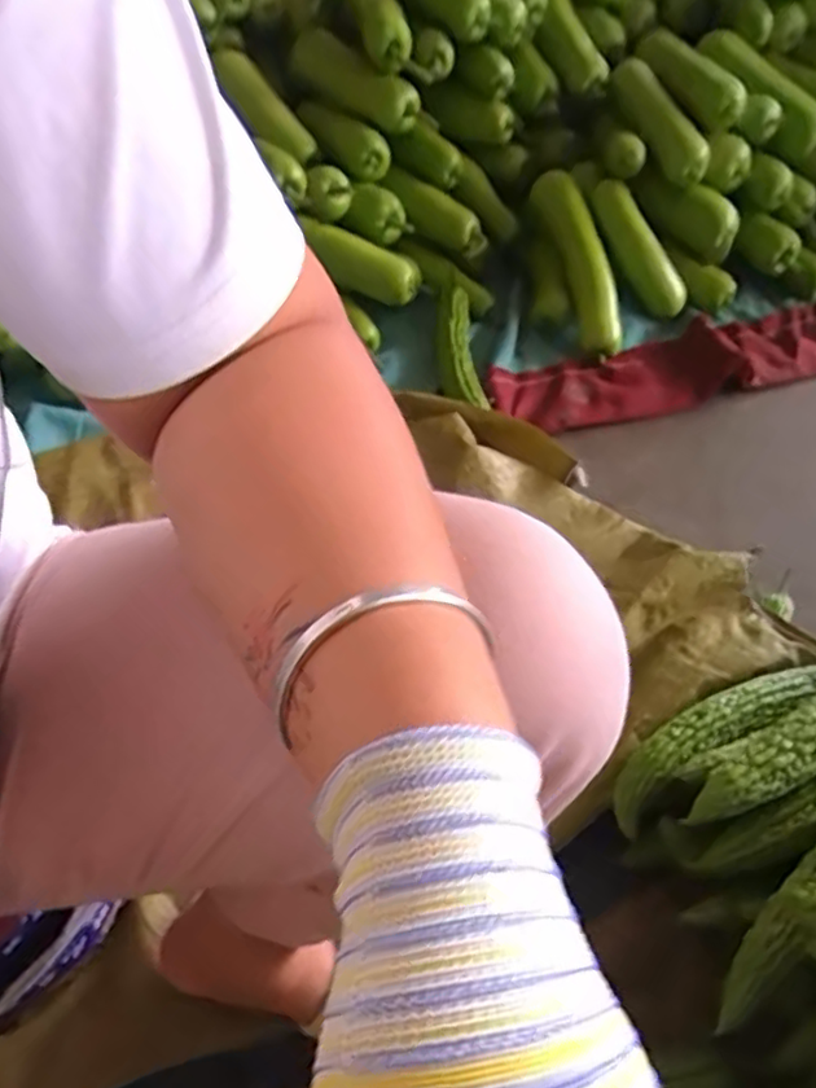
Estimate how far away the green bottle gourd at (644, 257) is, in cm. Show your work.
Edge pixels: (598, 183), (675, 316)
Real size: about 22.1 cm
Size in pixels = sqrt((675 - 598)^2 + (316 - 183)^2) = 154 px
Focal length: about 750 px
Depth = focal length * real size / size in pixels = 750 * 22.1 / 154 = 107.6 cm
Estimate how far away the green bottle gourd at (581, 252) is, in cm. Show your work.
Edge pixels: (545, 172), (613, 355)
Real size: about 27.2 cm
Size in pixels = sqrt((613 - 545)^2 + (355 - 172)^2) = 195 px
Depth = focal length * real size / size in pixels = 750 * 27.2 / 195 = 104.6 cm
